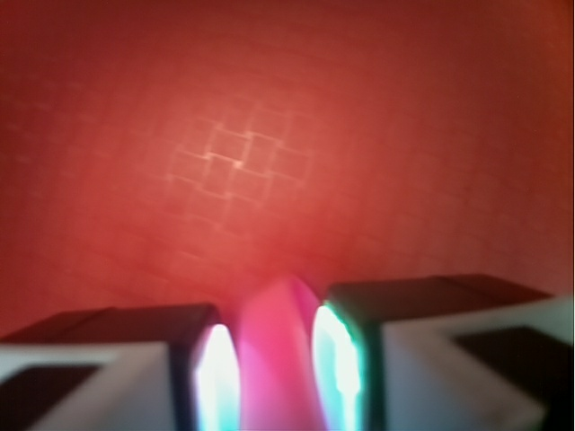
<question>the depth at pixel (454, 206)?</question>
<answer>Close to 7.8 cm.</answer>
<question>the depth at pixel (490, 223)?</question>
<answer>Close to 7.7 cm.</answer>
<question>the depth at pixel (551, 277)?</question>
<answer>Close to 7.5 cm.</answer>
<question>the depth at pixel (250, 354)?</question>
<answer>Close to 7.6 cm.</answer>
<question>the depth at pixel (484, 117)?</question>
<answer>Close to 7.9 cm.</answer>
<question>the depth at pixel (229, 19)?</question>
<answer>Close to 8.4 cm.</answer>
